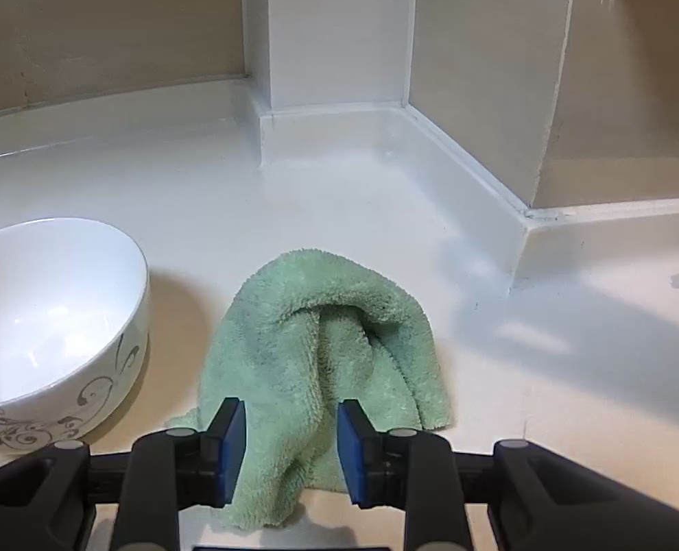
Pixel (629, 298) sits 376 millimeters from the camera.
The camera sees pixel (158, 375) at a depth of 289 millimeters.
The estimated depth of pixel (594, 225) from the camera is 360 millimeters.
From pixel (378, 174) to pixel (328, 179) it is 53 millimeters.
